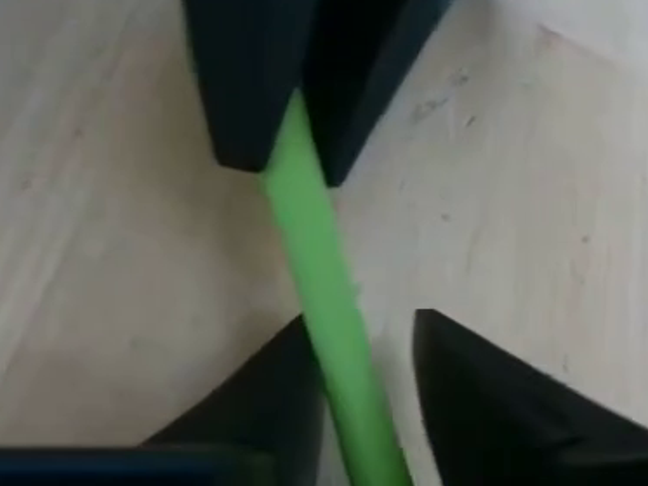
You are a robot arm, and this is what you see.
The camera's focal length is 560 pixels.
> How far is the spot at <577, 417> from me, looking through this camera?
6.5 cm
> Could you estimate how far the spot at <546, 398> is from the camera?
7.0 cm
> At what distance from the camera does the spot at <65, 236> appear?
9.5 cm
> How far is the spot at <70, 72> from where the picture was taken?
10.5 cm
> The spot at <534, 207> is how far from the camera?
14.2 cm
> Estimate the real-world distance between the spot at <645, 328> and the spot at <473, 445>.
8.9 cm
